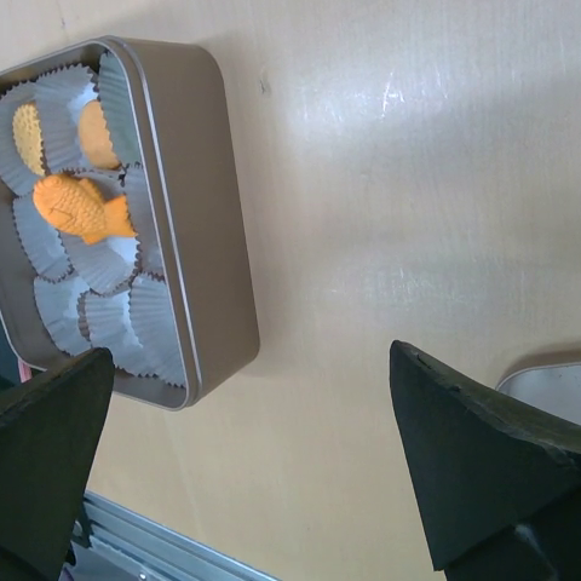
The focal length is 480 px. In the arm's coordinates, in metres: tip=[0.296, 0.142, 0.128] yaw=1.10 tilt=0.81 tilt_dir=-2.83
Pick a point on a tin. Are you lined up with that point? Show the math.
Tin: pixel (203, 206)
Spot straight below the gripper: (380, 278)
Error right in the picture ~ -0.078 m
Error up in the picture ~ 0.032 m
Picture right, in the arm's axes = (cos(yaw), sin(yaw)) = (cos(1.10), sin(1.10)) = (0.454, 0.891)
Picture up, in the arm's axes = (-sin(yaw), cos(yaw)) = (-0.891, 0.454)
Move = error right * picture right + error up * picture up = -0.078 * (0.454, 0.891) + 0.032 * (-0.891, 0.454) = (-0.064, -0.055) m
New position = tip + move = (0.296, 0.142) + (-0.064, -0.055) = (0.232, 0.087) m
Length of the move = sqrt((-0.064)**2 + (-0.055)**2) = 0.084 m
Lined up (within 0.02 m)? 0.084 >= 0.02, so no
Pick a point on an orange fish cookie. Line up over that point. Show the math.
Orange fish cookie: pixel (80, 206)
Spot straight below the gripper: (380, 278)
Error right in the picture ~ -0.173 m
Error up in the picture ~ 0.025 m
Picture right, in the arm's axes = (cos(yaw), sin(yaw)) = (cos(1.10), sin(1.10)) = (0.454, 0.891)
Picture up, in the arm's axes = (-sin(yaw), cos(yaw)) = (-0.891, 0.454)
Move = error right * picture right + error up * picture up = -0.173 * (0.454, 0.891) + 0.025 * (-0.891, 0.454) = (-0.101, -0.143) m
New position = tip + move = (0.296, 0.142) + (-0.101, -0.143) = (0.195, -0.001) m
Length of the move = sqrt((-0.101)**2 + (-0.143)**2) = 0.175 m
Lined up before the move (within 0.02 m)? 0.175 >= 0.02, so no
